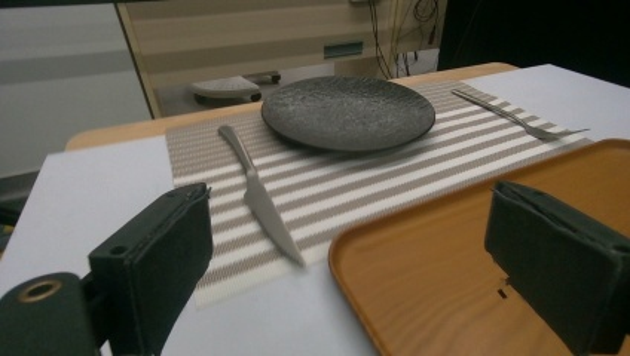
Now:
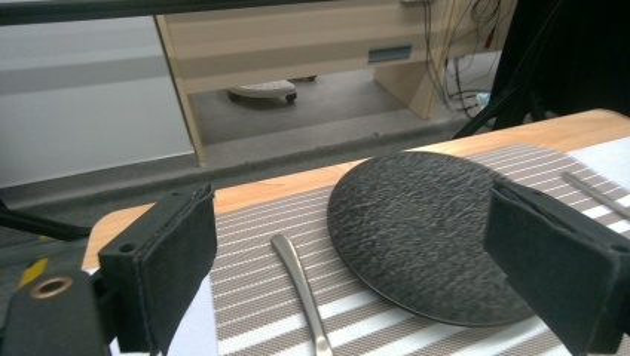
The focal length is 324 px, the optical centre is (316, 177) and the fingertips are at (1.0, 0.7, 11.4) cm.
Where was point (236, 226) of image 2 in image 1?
[191, 130]
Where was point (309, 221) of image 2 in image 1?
[250, 121]
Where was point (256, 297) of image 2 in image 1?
[204, 158]
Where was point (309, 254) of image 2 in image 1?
[249, 136]
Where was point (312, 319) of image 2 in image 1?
[246, 163]
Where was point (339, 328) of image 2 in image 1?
[266, 168]
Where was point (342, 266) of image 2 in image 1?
[274, 140]
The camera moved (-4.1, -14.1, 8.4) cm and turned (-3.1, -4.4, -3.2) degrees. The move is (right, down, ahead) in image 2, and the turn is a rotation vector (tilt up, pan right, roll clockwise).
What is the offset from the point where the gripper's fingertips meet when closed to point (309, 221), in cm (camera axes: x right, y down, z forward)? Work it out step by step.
Same point in image 1: (250, 121)
Lens distortion: small
With the camera's turn undone = (250, 121) rotated by (3.1, 4.4, 3.2) degrees = (279, 101)
Parallax in y = 101 - 221 = -120 px
Pixels from centre = 101 - 177 = -76 px
Depth = (focal length × move down - pixels from centre × move ahead) / parallax = (324 × (-14.1) - (-76) × 8.4) / (-120) = (-4568.4 - (-638.4)) / (-120) = -3930 / (-120) = 32.8 cm
Right of the camera = (x - centre x) × depth / focal length = (309 - 316) × 32.8 / 324 = -0.7 cm
Down from the camera = (y - centre y) × depth / focal length = (221 - 177) × 32.8 / 324 = 4.5 cm
From the fingertips = (right, down, depth) - fingertips = (-0.7, 4.5, 32.8) - (1.0, 0.7, 11.4) = (-1.7, 3.8, 21.4) cm
Between the fingers? no
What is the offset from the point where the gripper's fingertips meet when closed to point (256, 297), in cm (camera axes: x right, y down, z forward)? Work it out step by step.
Same point in image 1: (204, 158)
Lens distortion: small
With the camera's turn undone = (204, 158) rotated by (3.1, 4.4, 3.2) degrees = (232, 136)
Parallax in y = 136 - 297 = -161 px
Pixels from centre = 136 - 177 = -41 px
Depth = (focal length × move down - pixels from centre × move ahead) / parallax = (324 × (-14.1) - (-41) × 8.4) / (-161) = (-4568.4 - (-344.4)) / (-161) = -4224 / (-161) = 26.2 cm
Right of the camera = (x - centre x) × depth / focal length = (256 - 316) × 26.2 / 324 = -4.9 cm
Down from the camera = (y - centre y) × depth / focal length = (297 - 177) × 26.2 / 324 = 9.7 cm
From the fingertips = (right, down, depth) - fingertips = (-4.9, 9.7, 26.2) - (1.0, 0.7, 11.4) = (-5.9, 9.0, 14.8) cm
Between the fingers? no
